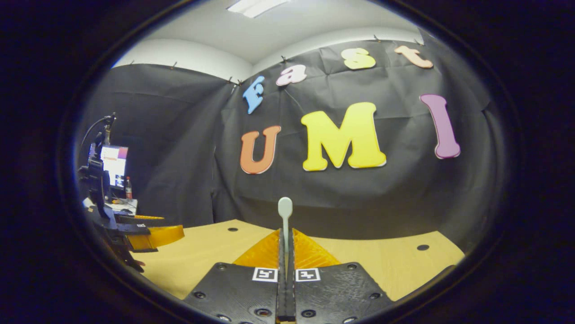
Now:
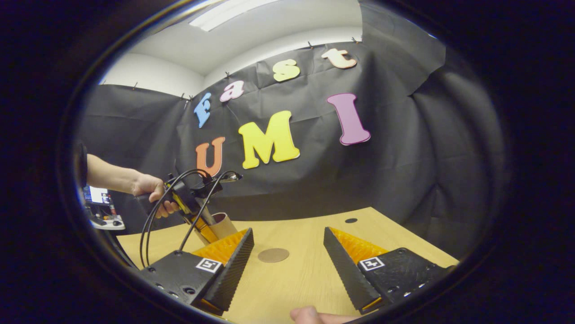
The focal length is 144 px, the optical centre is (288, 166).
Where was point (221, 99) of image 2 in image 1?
[277, 83]
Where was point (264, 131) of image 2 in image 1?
[338, 125]
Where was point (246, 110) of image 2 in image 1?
[313, 97]
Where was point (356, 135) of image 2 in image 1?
[450, 148]
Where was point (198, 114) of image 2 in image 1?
[248, 99]
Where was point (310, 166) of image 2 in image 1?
[397, 179]
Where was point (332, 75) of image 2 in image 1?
[413, 72]
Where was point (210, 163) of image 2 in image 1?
[258, 156]
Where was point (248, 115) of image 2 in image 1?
[315, 103]
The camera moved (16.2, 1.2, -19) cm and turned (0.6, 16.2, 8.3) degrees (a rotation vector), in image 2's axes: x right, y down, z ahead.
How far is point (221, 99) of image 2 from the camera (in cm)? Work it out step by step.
Match in image 1: (277, 83)
Lens distortion: too large to triangulate
Depth ≈ 102.0 cm
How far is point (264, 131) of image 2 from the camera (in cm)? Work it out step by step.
Match in image 1: (338, 125)
Lens distortion: too large to triangulate
Depth ≈ 81.5 cm
